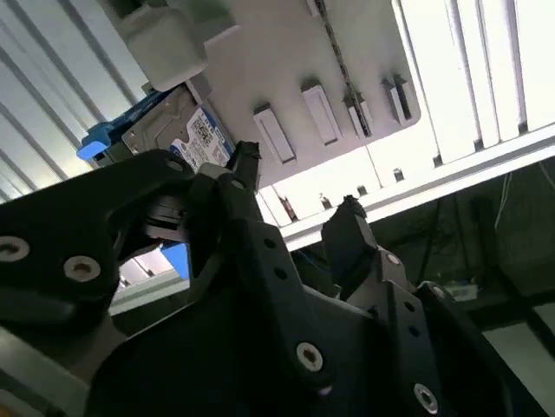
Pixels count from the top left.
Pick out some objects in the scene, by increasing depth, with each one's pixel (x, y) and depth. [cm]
white plastic block: [392, 90]; 27.8 cm
gray slotted plastic board: [277, 46]; 28.3 cm
white plastic block: [315, 97]; 29.7 cm
white plastic block: [264, 119]; 30.7 cm

